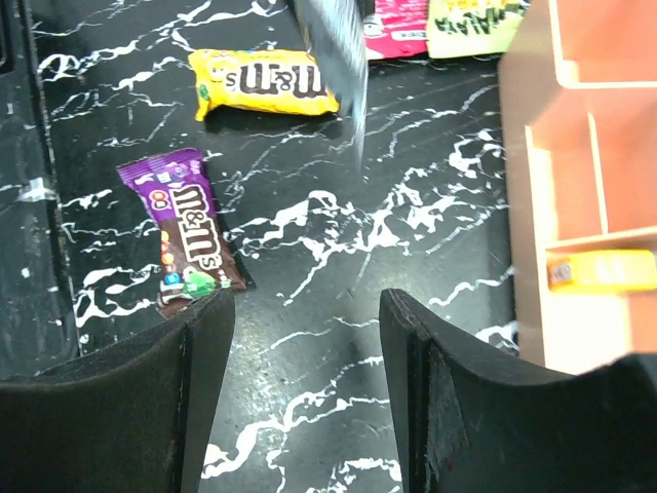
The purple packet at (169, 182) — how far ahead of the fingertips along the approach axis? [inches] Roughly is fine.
6 inches
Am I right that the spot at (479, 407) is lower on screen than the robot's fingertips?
yes
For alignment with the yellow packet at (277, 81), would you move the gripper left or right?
left
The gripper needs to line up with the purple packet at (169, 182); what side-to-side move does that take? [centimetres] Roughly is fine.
11 centimetres to the left
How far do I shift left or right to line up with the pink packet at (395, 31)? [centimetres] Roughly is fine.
7 centimetres to the right
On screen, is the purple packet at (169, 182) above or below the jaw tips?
above
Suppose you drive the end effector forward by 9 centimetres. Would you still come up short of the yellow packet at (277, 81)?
yes
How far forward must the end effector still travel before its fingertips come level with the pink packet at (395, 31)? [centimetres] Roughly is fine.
26 centimetres
